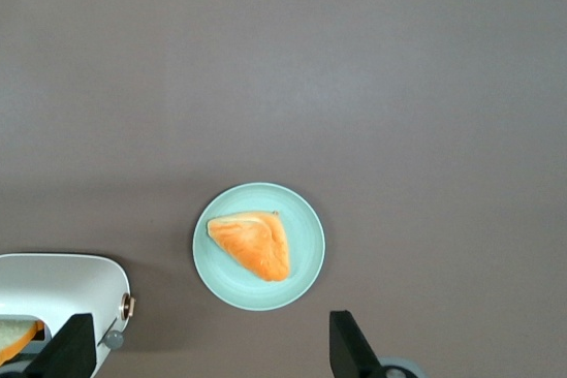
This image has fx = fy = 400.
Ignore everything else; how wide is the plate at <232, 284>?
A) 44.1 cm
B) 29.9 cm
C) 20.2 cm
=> C) 20.2 cm
